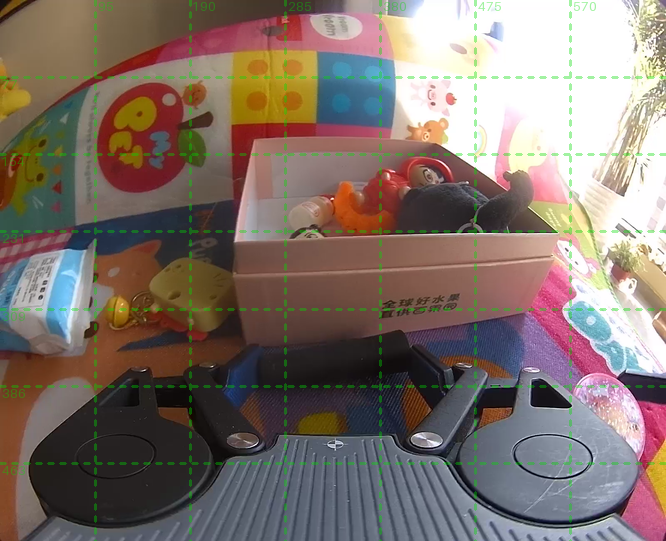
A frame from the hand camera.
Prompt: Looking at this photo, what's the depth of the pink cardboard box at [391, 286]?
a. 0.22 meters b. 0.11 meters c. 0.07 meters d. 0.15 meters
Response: d

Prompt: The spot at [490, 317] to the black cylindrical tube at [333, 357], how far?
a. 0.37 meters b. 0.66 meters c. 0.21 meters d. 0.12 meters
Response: d

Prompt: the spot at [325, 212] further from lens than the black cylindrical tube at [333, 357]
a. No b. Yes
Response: b

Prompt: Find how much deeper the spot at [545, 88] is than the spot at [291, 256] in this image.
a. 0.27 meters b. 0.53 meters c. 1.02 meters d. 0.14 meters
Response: a

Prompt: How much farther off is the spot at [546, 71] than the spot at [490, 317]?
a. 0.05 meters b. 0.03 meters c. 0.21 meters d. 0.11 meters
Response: c

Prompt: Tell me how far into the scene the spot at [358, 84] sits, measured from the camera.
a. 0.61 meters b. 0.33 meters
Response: b

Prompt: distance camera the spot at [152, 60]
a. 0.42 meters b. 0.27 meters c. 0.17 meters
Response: b

